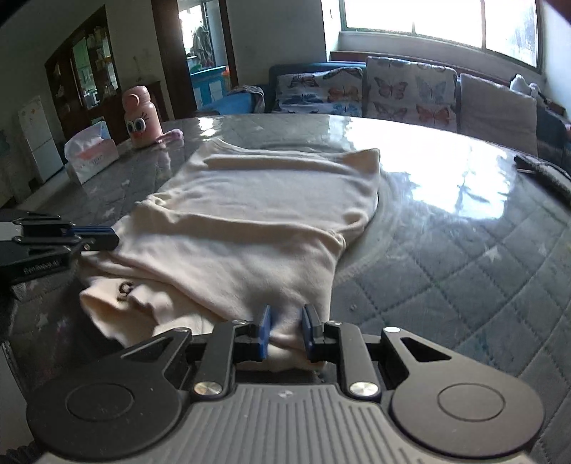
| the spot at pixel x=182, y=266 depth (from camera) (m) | 0.21 |
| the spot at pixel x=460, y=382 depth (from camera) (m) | 0.05 |
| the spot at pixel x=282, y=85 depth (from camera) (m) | 1.63 |
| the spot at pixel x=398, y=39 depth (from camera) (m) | 1.66 |
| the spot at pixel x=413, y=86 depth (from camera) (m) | 1.29 |
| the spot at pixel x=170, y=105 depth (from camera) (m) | 2.32 |
